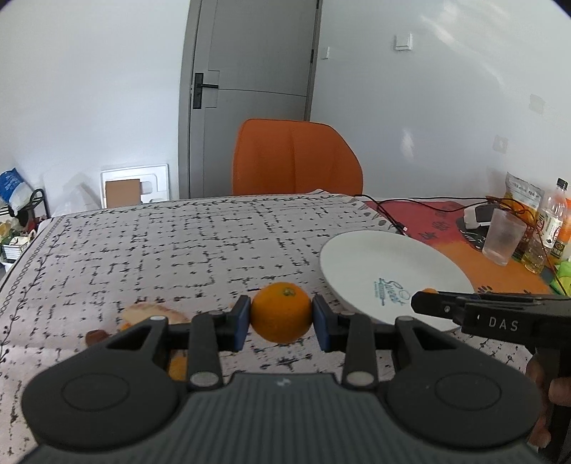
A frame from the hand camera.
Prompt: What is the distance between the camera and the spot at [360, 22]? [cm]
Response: Approx. 105.0 cm

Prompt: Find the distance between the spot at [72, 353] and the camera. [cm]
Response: Approx. 17.2 cm

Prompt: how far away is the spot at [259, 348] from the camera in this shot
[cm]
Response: Approx. 22.7 cm

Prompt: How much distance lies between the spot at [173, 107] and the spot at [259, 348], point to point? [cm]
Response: Approx. 159.6 cm

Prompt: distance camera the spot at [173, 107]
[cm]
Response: Approx. 137.8 cm

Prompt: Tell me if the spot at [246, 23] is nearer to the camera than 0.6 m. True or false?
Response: False

